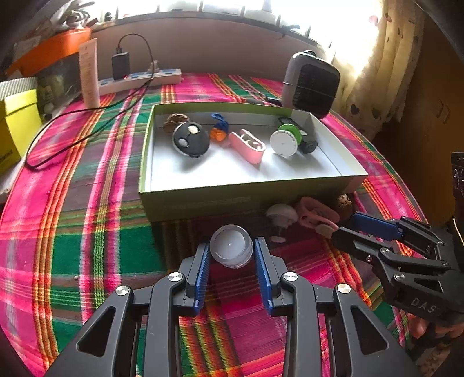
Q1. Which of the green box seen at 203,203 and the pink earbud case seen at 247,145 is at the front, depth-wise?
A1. the green box

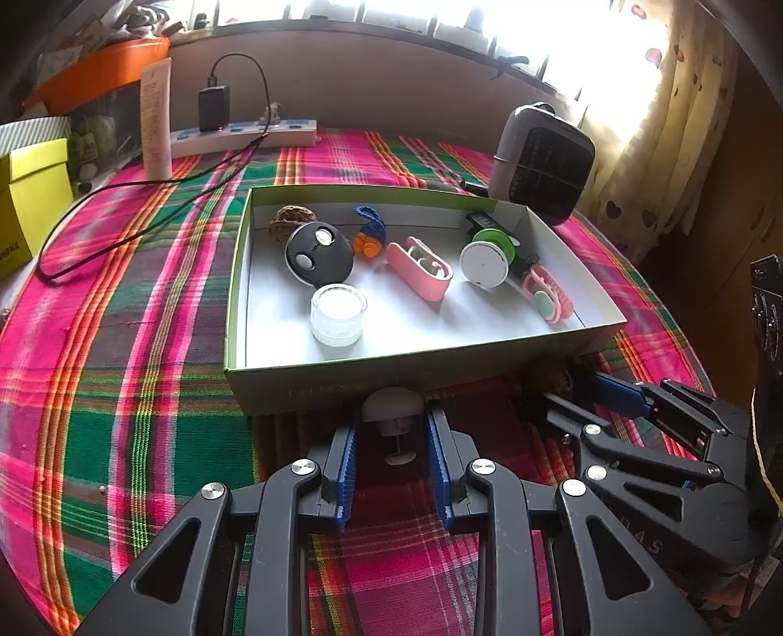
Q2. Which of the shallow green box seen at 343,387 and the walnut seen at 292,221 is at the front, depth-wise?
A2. the shallow green box

